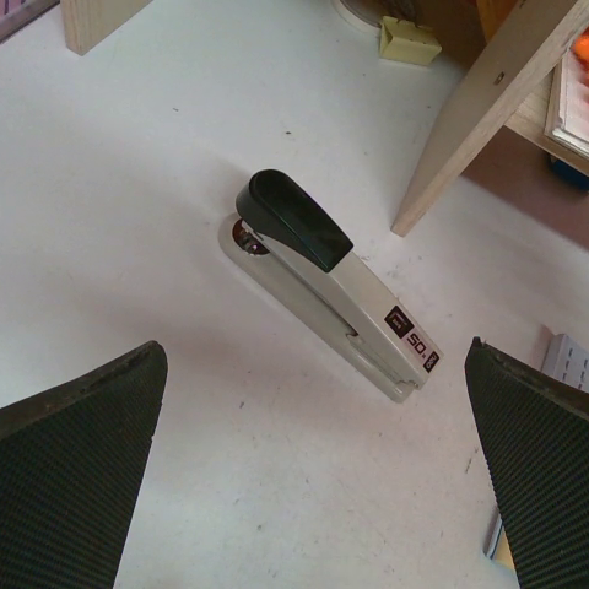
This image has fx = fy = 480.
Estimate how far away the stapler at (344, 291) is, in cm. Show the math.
Actual size ~ 14.0 cm
Opposite edges: (237, 198), (432, 369)
Size in the image = sqrt((432 - 237)**2 + (369 - 198)**2) = 259 px
Depth = focal length * actual size / size in the image = 480 * 14.0 / 259 = 25.9 cm
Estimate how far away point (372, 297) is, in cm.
25.7
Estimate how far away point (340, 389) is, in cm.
27.6
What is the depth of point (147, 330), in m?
0.254
